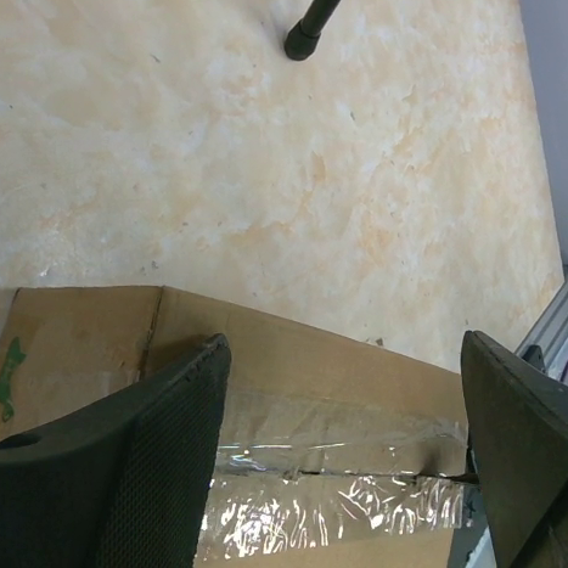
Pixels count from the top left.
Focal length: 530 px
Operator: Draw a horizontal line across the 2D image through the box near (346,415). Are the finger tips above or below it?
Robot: above
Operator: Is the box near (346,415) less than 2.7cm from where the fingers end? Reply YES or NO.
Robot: NO
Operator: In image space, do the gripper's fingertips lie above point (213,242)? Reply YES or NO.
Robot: NO
